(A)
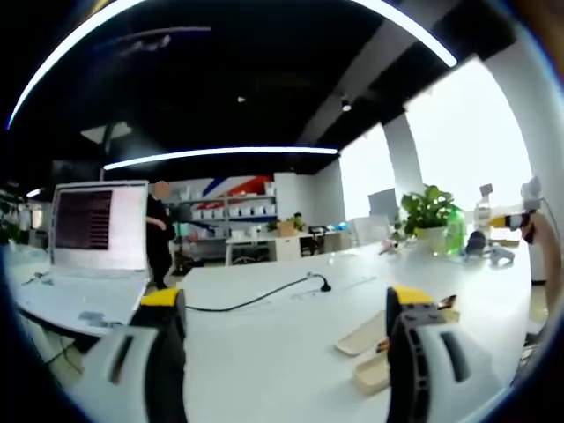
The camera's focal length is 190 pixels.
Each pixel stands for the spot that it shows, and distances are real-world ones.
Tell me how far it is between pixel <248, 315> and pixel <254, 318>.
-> 2 cm.
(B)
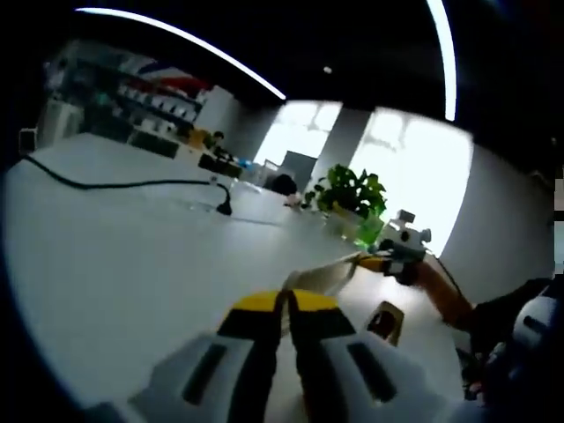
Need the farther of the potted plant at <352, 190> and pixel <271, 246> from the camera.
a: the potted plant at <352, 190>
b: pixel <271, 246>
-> a
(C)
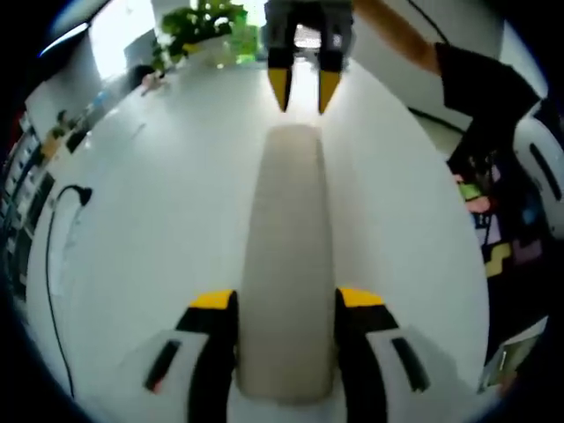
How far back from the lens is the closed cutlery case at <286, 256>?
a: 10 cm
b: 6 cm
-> a
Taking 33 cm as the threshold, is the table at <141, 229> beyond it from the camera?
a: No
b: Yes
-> a
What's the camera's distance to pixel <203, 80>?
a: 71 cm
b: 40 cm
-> b
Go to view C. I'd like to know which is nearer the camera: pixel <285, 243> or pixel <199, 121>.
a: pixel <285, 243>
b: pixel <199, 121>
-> a
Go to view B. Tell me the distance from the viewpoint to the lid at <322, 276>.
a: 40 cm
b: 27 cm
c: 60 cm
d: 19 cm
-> d
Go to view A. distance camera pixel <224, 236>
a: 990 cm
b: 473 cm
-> b
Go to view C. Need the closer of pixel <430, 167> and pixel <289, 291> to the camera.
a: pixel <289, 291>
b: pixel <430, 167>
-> a
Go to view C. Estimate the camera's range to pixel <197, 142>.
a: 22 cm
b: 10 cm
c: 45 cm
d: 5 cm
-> a
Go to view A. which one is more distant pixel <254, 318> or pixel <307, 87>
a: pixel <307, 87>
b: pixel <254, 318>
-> a
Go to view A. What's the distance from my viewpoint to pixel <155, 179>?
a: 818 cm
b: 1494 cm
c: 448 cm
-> c
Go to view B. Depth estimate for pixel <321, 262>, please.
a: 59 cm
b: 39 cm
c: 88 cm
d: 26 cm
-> b
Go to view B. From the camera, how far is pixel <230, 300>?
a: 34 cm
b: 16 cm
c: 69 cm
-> b
